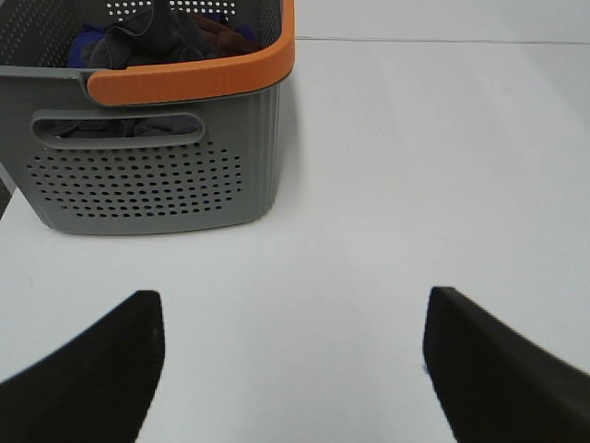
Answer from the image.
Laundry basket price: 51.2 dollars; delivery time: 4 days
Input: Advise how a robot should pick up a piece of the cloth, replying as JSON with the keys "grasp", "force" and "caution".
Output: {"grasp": "pinch a raised fold from above", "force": "gentle but firm", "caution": "lift slowly so that other pieces don't come along and the cloth doesn't snag on the rim"}
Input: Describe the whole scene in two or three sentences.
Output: A container holding crumpled dark fabric stands on a plain white surface, towards the upper left of the view. Most of the surface is empty. Two dark gripper fingers reach in from the bottom corners.
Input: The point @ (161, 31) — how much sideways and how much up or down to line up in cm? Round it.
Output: 13 cm to the left; 7 cm up.
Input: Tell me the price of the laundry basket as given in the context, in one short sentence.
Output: The laundry basket costs 51.2 dollars.
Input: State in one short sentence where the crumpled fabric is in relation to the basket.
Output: The crumpled fabric is in the basket.
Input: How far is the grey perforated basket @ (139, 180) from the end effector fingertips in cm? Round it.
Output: ~29 cm.
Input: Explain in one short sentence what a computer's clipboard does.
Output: It temporarily holds copied or cut data so that it can be pasted elsewhere.
